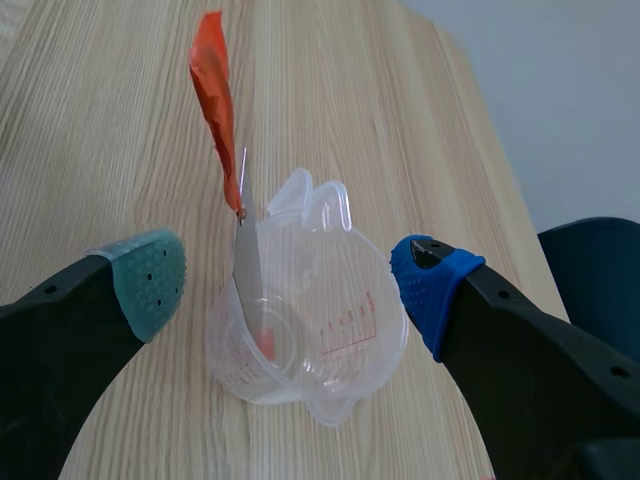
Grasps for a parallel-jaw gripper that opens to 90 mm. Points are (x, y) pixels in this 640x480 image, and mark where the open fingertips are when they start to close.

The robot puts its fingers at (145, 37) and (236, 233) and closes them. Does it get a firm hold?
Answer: Yes

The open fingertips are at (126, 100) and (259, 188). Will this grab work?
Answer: Yes

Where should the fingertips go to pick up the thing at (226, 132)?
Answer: [[170, 166], [236, 120]]

